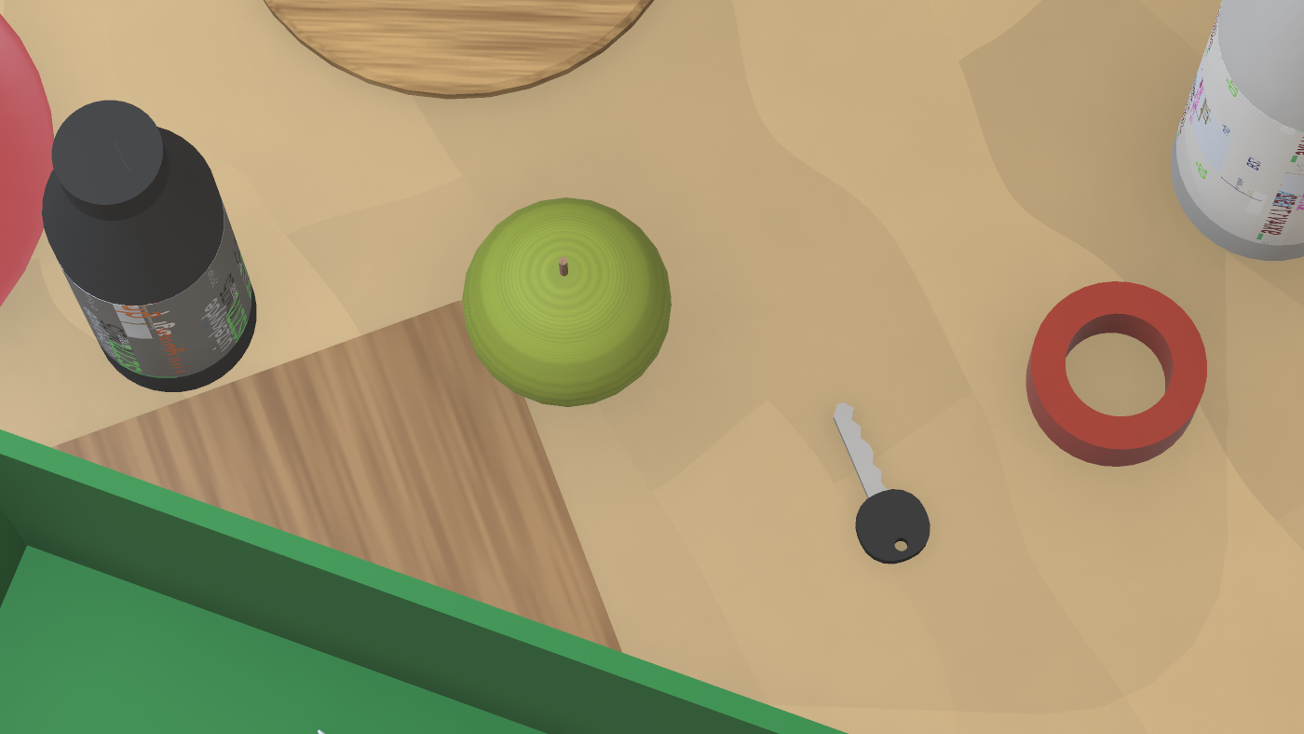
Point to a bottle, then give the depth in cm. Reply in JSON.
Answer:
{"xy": [147, 249], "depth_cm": 104.7}

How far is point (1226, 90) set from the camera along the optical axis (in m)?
1.071

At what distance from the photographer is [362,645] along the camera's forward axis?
3.586 feet

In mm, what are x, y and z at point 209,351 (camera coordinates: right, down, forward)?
(-131, -5, 1128)

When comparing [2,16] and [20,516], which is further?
[2,16]

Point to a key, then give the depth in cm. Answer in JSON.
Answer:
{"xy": [881, 504], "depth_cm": 113.7}

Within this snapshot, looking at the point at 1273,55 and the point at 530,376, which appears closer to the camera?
the point at 1273,55

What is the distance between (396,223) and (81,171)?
0.164 meters

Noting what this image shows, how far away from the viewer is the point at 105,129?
3.365ft

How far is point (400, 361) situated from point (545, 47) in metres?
0.108

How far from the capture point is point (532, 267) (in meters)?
1.104

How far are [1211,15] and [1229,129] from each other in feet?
0.354

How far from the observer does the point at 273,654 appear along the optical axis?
1.125 meters

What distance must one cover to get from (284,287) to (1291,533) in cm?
31.3

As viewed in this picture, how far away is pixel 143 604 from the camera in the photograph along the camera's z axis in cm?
113.0

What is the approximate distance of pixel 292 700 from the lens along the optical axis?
1121mm

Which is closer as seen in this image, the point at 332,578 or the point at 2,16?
the point at 332,578

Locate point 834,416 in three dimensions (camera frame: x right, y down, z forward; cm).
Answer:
(5.5, 1.5, 114.6)

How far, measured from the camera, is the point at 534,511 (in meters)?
1.140
